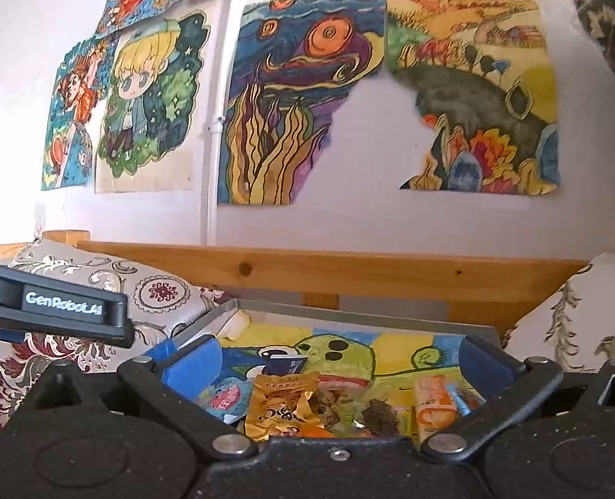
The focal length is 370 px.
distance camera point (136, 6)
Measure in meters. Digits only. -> 0.631
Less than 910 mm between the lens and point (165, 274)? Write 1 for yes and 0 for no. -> 1
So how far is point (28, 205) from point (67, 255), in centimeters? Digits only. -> 54.2
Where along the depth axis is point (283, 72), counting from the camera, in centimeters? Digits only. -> 54.8
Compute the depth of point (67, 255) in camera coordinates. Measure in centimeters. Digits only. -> 44.6
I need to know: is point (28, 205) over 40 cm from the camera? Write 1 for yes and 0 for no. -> 1
